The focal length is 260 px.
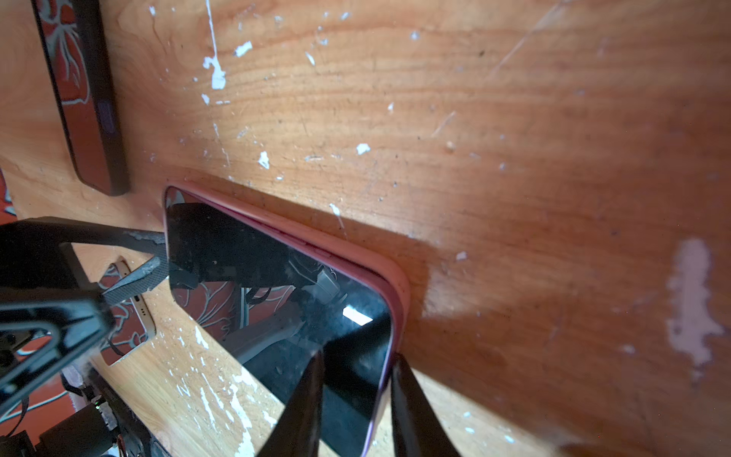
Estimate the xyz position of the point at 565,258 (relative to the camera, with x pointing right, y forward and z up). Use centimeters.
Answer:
(5.6, 6.8, -0.9)

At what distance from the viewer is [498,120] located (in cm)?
6.9

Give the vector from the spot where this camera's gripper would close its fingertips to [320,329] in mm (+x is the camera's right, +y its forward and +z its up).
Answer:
(-13, 2, 12)

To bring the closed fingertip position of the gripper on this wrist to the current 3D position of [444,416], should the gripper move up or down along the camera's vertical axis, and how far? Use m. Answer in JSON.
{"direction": "down", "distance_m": 0.019}

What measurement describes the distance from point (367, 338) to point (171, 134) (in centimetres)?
15.0

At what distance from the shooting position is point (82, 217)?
25.9 centimetres

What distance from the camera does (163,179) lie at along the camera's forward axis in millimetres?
163

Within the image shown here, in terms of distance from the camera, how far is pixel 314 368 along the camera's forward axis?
8.4 cm

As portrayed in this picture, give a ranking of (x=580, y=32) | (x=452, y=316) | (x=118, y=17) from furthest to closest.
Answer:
(x=118, y=17), (x=452, y=316), (x=580, y=32)

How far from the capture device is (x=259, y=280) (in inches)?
4.39

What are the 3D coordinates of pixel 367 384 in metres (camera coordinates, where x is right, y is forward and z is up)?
(0.004, 0.088, -0.053)

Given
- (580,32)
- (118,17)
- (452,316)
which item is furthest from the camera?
(118,17)

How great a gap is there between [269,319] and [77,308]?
0.208 ft

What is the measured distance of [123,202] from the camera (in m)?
0.20

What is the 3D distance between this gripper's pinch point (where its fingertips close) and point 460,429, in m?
0.04

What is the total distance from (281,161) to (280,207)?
1.9 centimetres

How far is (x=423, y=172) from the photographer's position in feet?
0.27

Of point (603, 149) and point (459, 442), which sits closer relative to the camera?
point (603, 149)

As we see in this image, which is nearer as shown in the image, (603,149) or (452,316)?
(603,149)

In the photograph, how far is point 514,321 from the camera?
78 mm

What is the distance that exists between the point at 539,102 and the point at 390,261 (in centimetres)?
6.1

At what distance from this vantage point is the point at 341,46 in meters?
0.09

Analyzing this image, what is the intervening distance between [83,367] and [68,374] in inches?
3.55

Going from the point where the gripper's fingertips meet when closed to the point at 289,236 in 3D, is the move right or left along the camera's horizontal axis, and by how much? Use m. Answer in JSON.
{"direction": "left", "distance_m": 0.026}

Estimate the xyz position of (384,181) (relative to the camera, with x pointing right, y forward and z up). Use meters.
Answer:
(0.009, 0.089, 0.013)

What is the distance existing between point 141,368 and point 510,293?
35.2 centimetres
